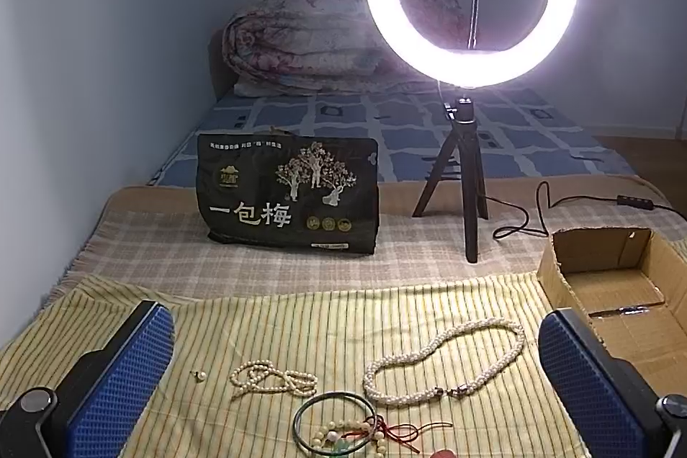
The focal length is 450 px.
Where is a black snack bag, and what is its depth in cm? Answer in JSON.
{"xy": [289, 196], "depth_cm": 54.2}
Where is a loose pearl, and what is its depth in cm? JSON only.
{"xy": [199, 376], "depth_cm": 36.3}
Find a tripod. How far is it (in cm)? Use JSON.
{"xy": [467, 165], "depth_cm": 54.0}
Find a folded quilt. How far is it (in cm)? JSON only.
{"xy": [307, 38], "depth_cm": 118.6}
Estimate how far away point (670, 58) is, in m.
1.684
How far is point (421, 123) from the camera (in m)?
1.048
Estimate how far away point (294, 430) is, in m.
0.323
